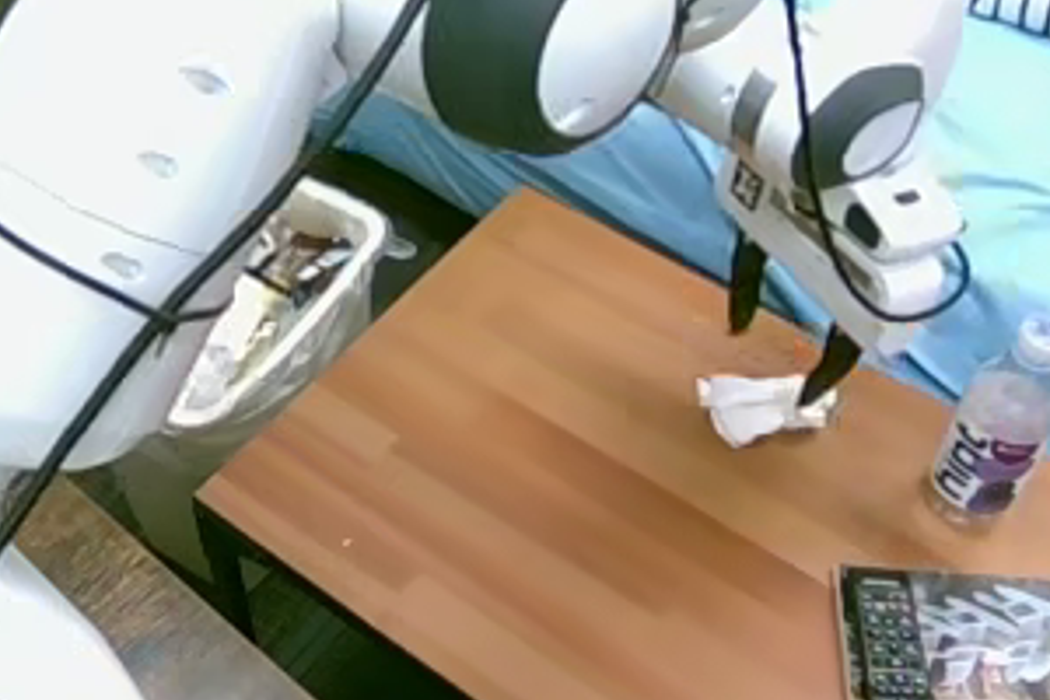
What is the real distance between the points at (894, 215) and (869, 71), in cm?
12.9
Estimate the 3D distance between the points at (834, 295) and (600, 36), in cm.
55.6
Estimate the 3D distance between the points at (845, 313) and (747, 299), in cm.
12.2
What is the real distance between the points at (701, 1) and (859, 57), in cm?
23.8
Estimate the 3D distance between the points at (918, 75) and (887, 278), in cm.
14.0
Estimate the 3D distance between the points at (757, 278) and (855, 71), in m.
0.285
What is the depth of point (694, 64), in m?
0.828
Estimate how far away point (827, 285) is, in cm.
94.6
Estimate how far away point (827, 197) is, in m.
0.897
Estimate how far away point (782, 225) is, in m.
0.980
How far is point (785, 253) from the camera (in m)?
0.982
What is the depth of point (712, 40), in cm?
63.5
